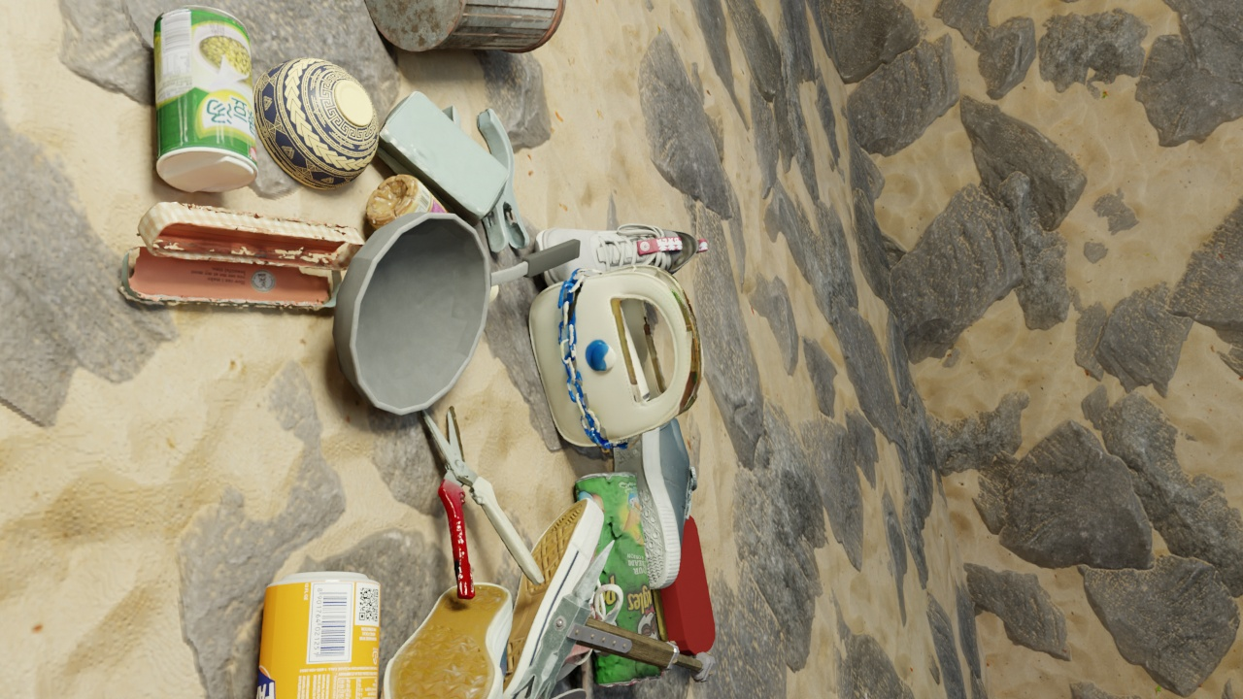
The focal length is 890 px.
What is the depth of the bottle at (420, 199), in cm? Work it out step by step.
Opposite edges: (365, 203), (499, 287)
True size across the view ≈ 15.2 cm
Apparent size = √((499 − 365)² + (287 − 203)²) = 158 px
Depth = focal length × true size ÷ apparent size = 890 × 15.2 ÷ 158 = 85.6 cm
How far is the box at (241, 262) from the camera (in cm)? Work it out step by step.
Opposite edges: (128, 251), (342, 279)
True size across the view ≈ 16.2 cm
Apparent size = √((342 − 128)² + (279 − 251)²) = 216 px
Depth = focal length × true size ÷ apparent size = 890 × 16.2 ÷ 216 = 66.8 cm
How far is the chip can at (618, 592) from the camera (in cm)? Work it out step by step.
Opposite edges: (607, 472), (630, 684)
True size across the view ≈ 23.2 cm
Apparent size = √((630 − 607)² + (684 − 472)²) = 213 px
Depth = focal length × true size ÷ apparent size = 890 × 23.2 ÷ 213 = 96.9 cm
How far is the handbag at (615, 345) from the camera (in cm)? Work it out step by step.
Opposite edges: (615, 268), (615, 445)
True size across the view ≈ 18.9 cm
Apparent size = 445 − 268 = 177 px
Depth = focal length × true size ÷ apparent size = 890 × 18.9 ÷ 177 = 95.0 cm
